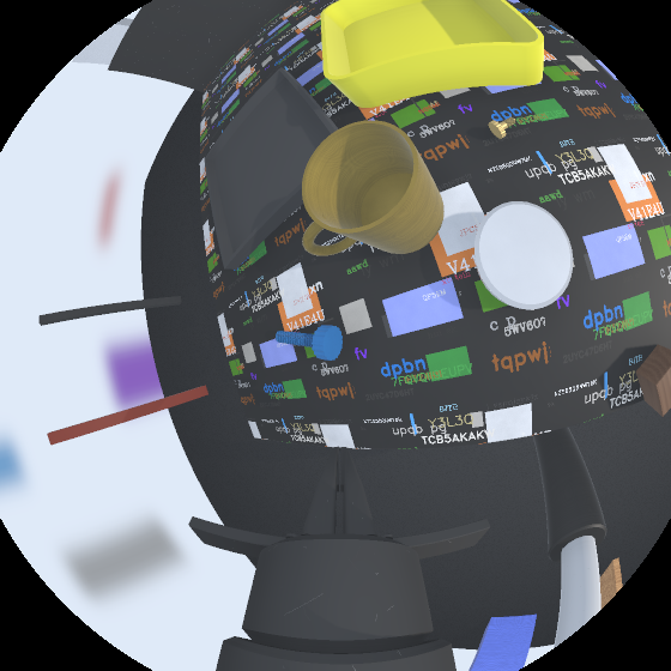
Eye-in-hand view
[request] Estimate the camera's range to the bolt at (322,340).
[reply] 24.3 centimetres
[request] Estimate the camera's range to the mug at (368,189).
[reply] 21.8 centimetres
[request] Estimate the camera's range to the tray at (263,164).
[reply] 30.1 centimetres
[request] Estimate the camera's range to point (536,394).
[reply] 16.0 centimetres
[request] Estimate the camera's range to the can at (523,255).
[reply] 12.9 centimetres
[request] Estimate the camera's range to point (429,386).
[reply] 22.3 centimetres
